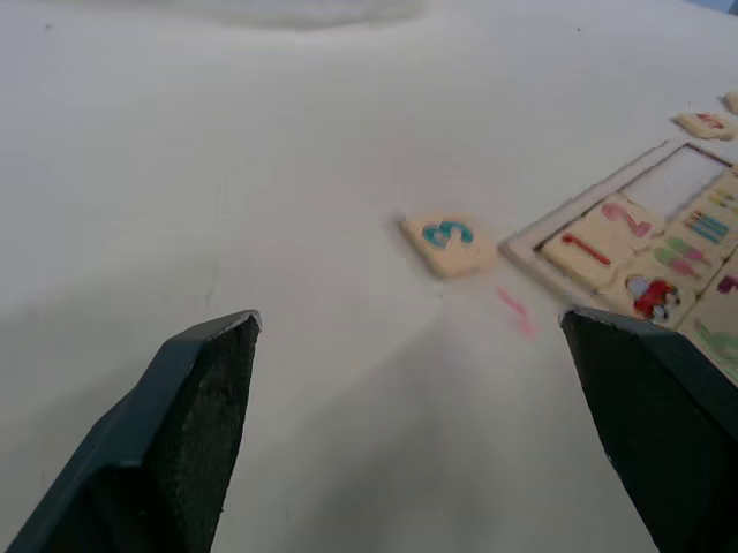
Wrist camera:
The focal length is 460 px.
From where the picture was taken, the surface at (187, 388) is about 2.6 inches away.
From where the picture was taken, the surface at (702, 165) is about 10.5 inches away.
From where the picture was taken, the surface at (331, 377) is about 5.1 inches away.
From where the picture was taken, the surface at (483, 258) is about 6.8 inches away.
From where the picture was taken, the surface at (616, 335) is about 3.2 inches away.
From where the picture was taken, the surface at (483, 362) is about 5.6 inches away.
